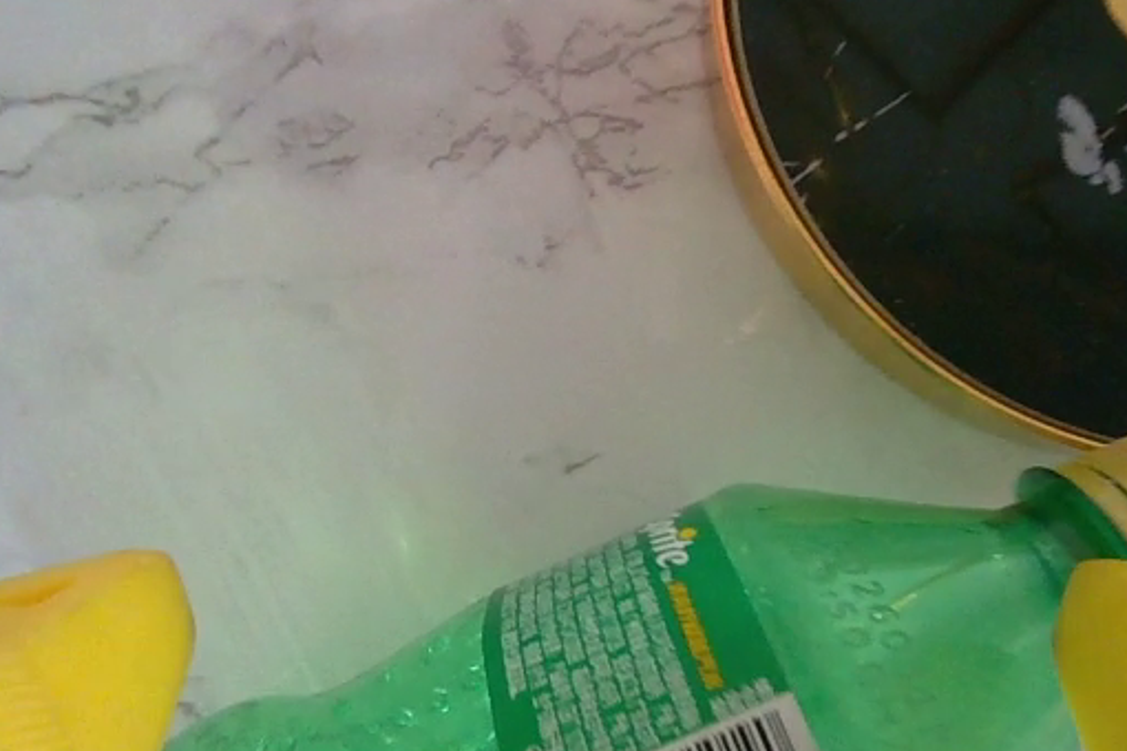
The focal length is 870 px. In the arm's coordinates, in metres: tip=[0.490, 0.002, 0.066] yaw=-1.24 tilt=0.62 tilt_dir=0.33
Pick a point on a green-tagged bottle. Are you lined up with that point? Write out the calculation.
Green-tagged bottle: at (781, 674)
Where the gripper would land if lowered vertically: (621, 540)
Gap right in the picture: about 0.017 m
Gap up in the picture: about -0.006 m
Picture right, in the arm's axes = (cos(yaw), sin(yaw)) = (cos(-1.24), sin(-1.24)) = (0.325, -0.946)
Picture up, in the arm's axes = (-sin(yaw), cos(yaw)) = (0.946, 0.325)
Move = gap right * picture right + gap up * picture up = 0.017 * (0.325, -0.946) + (-0.006) * (0.946, 0.325) = (0.000, -0.018) m
New position = tip + move = (0.490, 0.002) + (0.000, -0.018) = (0.490, -0.016) m
Length of the move = sqrt(0.000^2 + (-0.018)^2) = 0.018 m
Lined up (within 0.02 m)? 0.018 < 0.02, so yes
